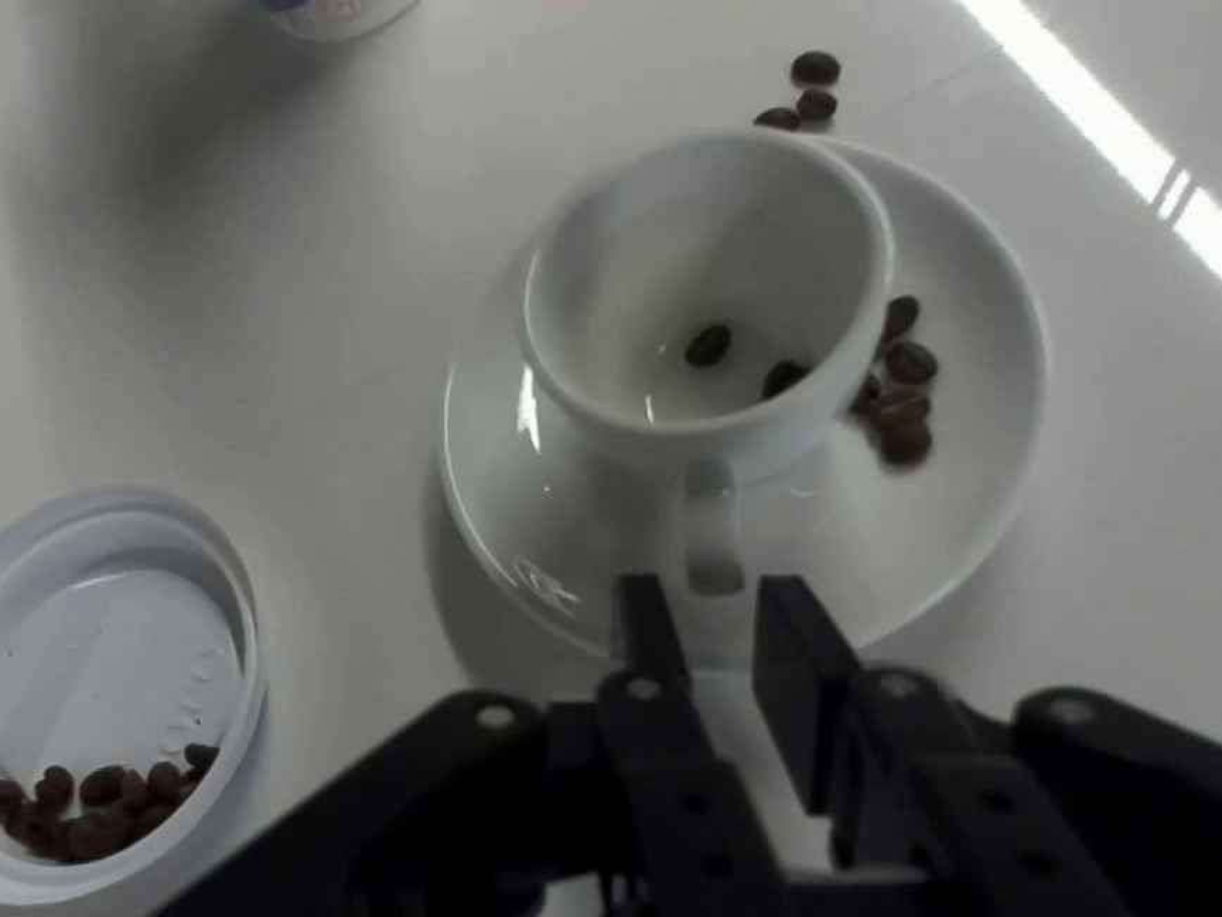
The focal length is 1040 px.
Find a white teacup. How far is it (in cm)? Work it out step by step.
Position in the image: (729, 235)
Edge pixels: (612, 459), (802, 139)
Span in the image = √((802 - 612)² + (459 - 139)²) = 372 px
Actual span ≈ 6.2 cm
Depth = focal length × actual span / span in the image = 1040 × 6.2 / 372 = 17.3 cm
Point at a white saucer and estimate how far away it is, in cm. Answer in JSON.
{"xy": [887, 532], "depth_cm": 19.7}
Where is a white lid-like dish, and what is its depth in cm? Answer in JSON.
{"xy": [82, 670], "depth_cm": 25.0}
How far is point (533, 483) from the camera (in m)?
0.217
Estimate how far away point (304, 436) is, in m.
0.259
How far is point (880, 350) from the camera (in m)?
0.212
